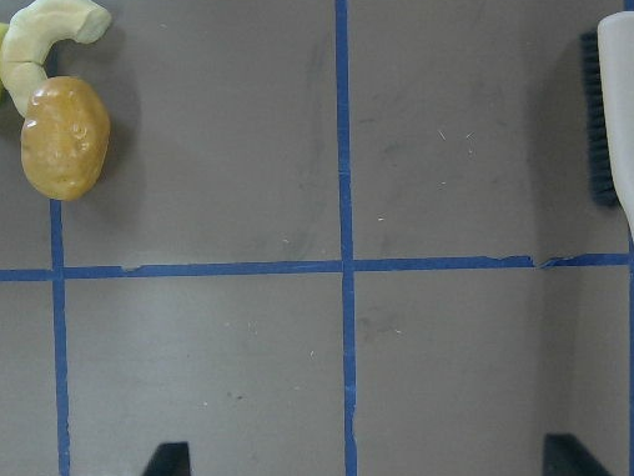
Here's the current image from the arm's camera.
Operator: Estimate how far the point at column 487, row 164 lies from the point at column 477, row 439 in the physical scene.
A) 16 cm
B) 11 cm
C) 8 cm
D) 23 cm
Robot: D)
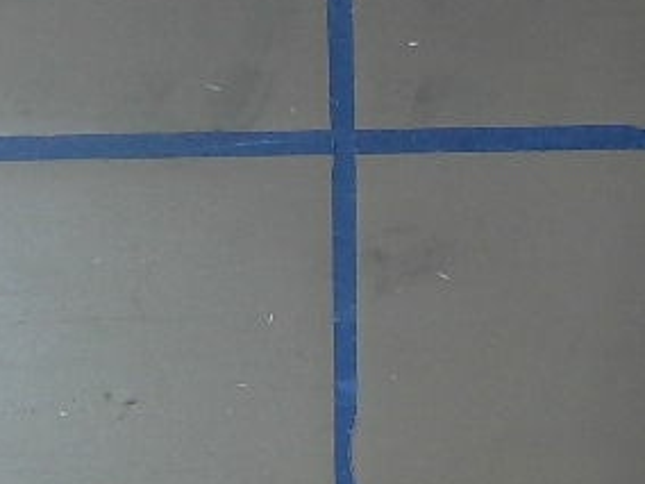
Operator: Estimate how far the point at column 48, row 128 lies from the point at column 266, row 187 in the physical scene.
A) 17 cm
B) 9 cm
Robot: B)
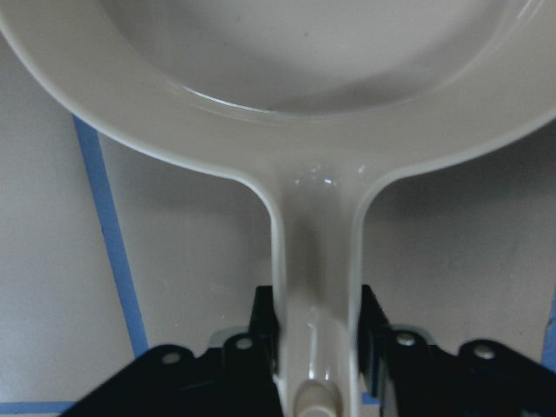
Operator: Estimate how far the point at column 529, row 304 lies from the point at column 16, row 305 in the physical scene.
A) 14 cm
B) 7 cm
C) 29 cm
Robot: C)
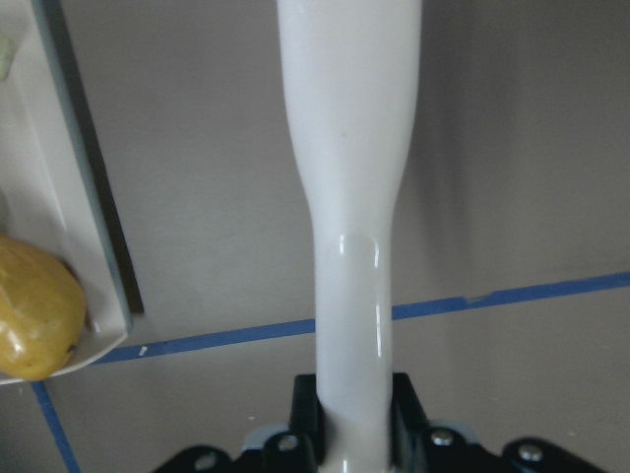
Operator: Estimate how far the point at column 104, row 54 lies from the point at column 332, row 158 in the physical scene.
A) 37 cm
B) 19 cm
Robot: B)
